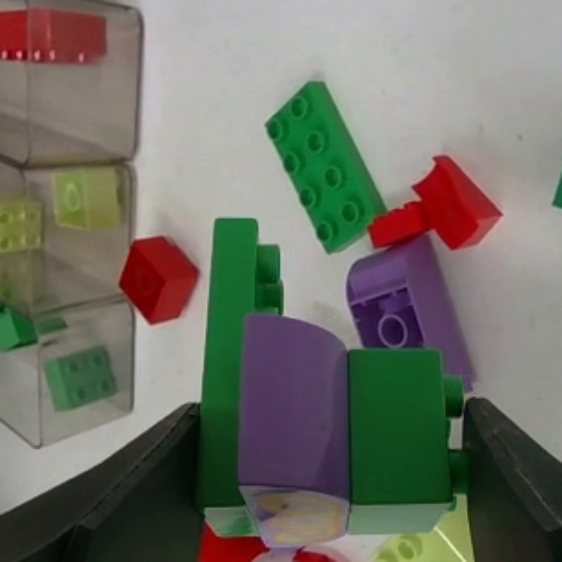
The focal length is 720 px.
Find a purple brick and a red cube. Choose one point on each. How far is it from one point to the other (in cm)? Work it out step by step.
Purple brick: pixel (399, 295), depth ≈ 27.0 cm
Red cube: pixel (160, 277), depth ≈ 35.0 cm
Difference across the image ≈ 11.3 cm
Depth difference = 35.0 − 27.0 = 8.0 cm
Distance = √(difference across the image² + depth difference²) = √(11.3² + 8.0²) = 13.8 cm
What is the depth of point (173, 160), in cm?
36.0
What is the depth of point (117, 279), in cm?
39.6
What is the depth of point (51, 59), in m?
0.322
